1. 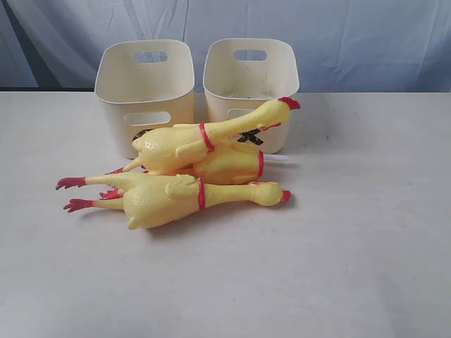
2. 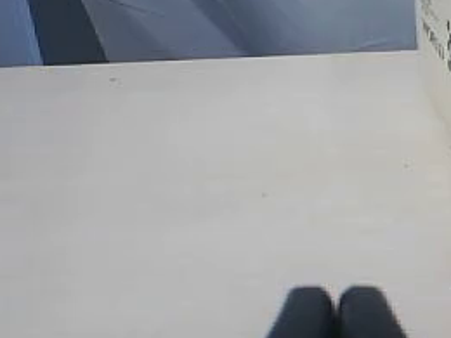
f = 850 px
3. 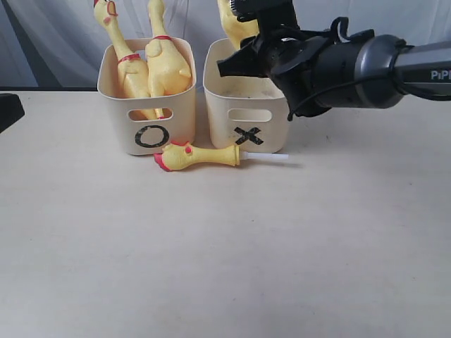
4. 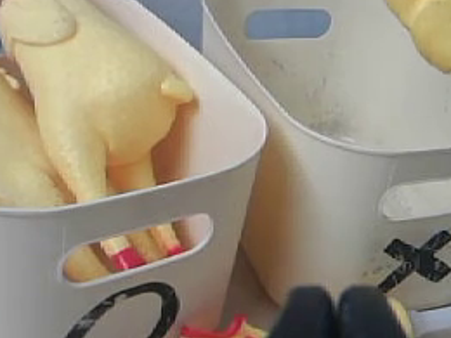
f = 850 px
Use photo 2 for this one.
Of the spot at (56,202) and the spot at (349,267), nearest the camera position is the spot at (349,267).
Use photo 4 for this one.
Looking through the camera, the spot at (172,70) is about 54 centimeters away.
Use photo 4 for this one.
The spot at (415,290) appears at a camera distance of 54 centimeters.
